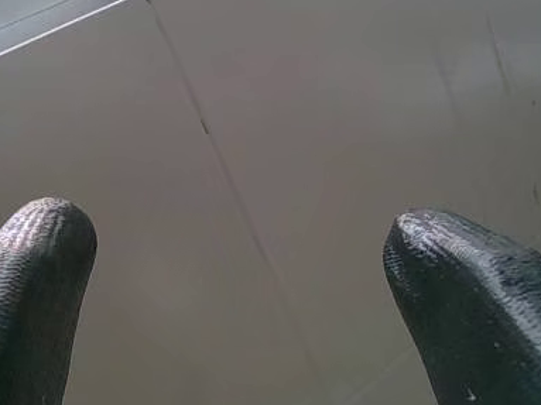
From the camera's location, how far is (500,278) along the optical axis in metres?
0.075

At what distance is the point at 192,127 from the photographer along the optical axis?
257 millimetres

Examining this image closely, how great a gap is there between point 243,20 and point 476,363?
219 mm

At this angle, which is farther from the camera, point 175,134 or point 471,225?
point 175,134

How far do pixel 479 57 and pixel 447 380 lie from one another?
30.3 cm

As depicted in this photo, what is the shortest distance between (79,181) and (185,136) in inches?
2.05

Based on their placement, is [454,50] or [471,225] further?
[454,50]

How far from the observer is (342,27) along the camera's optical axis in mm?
295

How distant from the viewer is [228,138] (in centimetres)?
26.8

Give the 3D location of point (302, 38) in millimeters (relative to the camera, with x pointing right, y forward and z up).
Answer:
(16, 283, 81)

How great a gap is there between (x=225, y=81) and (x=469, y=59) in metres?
0.163

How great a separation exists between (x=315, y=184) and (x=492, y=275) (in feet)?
0.732

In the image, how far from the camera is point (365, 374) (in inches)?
13.12

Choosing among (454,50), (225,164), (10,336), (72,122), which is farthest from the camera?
(454,50)

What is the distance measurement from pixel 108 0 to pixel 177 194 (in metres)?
0.129

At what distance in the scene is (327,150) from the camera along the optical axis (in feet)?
0.983

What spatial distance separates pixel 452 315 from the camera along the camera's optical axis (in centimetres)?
8.3

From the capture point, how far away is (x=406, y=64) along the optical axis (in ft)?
1.051

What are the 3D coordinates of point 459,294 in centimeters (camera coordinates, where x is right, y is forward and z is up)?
(2.5, 8.1, -1.2)

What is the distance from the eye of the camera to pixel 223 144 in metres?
0.267

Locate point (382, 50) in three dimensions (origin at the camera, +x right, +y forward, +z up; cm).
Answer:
(5.9, 31.0, 8.2)

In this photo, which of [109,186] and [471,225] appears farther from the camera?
[109,186]

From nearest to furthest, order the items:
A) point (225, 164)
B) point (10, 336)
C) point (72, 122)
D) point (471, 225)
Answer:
point (10, 336), point (471, 225), point (72, 122), point (225, 164)
